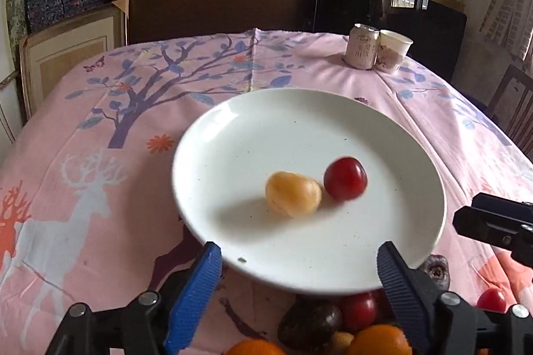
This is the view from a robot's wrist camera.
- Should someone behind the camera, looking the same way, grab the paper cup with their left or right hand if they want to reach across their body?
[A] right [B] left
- B
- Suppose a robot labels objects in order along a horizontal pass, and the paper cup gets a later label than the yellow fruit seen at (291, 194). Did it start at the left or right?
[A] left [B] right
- A
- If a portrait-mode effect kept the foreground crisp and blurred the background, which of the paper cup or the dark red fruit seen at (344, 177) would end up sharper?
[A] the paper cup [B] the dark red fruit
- B
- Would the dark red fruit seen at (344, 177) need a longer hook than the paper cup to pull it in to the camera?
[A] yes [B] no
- B
